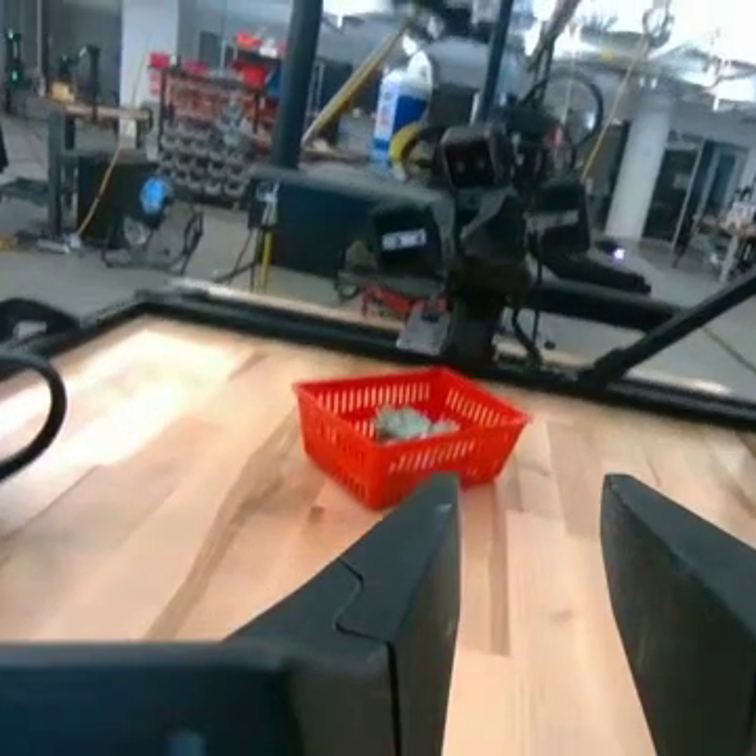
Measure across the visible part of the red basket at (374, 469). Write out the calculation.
True size ~ 15.3 cm
Edges: (308, 449), (523, 426)
Size in pixels = sqrt((523 - 308)**2 + (449 - 426)**2) = 216 px
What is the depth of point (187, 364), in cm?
58.1
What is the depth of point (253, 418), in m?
0.516
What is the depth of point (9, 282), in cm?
280.9
